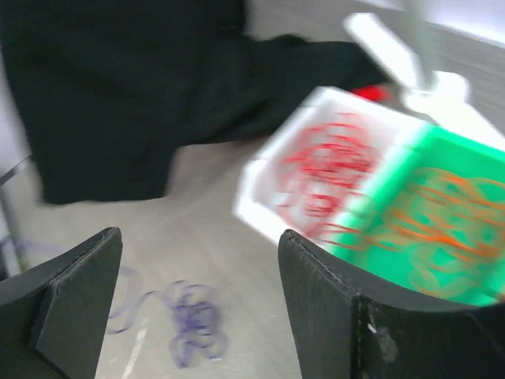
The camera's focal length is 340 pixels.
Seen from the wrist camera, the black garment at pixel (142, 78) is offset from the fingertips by 0.060 m left.
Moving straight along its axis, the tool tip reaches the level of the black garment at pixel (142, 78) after 0.236 m.
